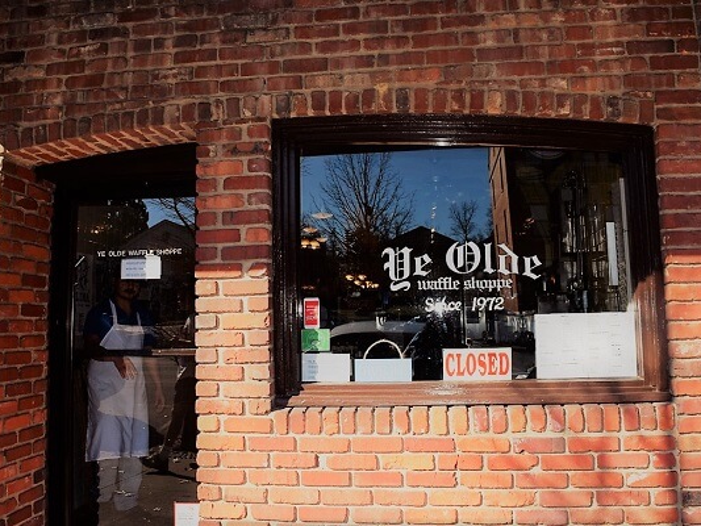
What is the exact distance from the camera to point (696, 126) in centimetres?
286

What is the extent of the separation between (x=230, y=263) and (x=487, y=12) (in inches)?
75.2

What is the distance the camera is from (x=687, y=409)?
273cm

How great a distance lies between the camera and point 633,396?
2.84 meters

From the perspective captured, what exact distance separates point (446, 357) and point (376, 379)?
403 millimetres

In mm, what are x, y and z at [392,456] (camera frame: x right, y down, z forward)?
(211, 967, 2827)

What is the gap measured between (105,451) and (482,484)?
8.07ft

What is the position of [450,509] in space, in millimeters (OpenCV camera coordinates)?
(494, 1217, 2789)

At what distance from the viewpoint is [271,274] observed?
118 inches

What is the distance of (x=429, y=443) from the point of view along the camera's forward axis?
2.82 metres

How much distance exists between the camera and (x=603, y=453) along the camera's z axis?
276 cm

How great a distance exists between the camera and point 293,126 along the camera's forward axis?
3107 mm

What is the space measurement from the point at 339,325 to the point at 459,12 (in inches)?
71.5

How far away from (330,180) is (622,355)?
1858 millimetres

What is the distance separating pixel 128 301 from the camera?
3.75 meters

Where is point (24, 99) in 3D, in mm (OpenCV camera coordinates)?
(-1867, -938, 3314)

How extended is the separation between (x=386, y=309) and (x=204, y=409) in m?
1.09

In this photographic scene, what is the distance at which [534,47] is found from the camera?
297 centimetres
